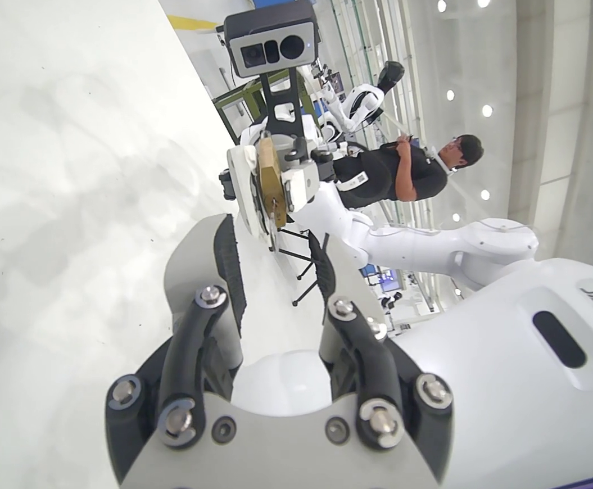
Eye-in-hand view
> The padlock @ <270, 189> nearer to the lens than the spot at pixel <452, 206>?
yes
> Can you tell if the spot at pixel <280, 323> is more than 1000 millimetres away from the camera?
yes
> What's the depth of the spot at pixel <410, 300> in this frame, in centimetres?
516.7 centimetres
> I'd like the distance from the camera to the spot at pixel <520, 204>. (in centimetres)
425.2 centimetres
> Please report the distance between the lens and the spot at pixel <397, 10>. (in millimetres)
4478 millimetres
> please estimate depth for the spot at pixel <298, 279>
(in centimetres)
330.7 centimetres
